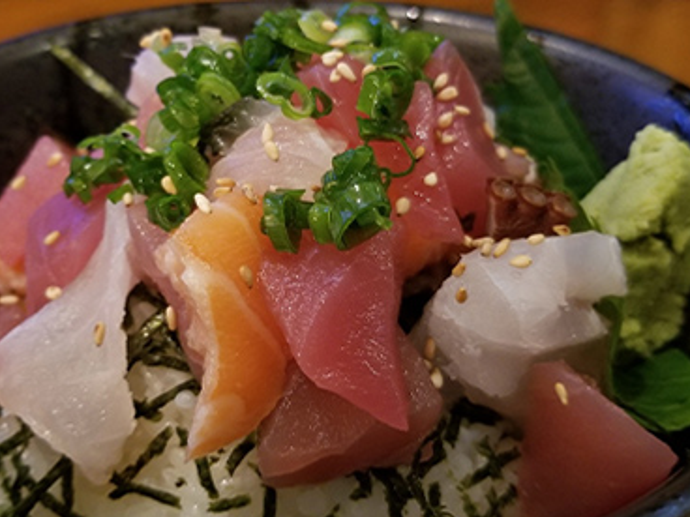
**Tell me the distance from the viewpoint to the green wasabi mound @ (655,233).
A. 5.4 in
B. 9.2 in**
B

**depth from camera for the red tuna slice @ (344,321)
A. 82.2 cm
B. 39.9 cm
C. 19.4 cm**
C

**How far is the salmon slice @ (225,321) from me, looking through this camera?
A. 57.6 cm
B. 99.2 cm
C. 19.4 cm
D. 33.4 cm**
C

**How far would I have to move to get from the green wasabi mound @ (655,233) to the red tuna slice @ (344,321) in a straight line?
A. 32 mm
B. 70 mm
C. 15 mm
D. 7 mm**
B

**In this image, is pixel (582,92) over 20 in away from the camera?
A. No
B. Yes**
A

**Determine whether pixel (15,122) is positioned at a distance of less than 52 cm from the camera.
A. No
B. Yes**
B

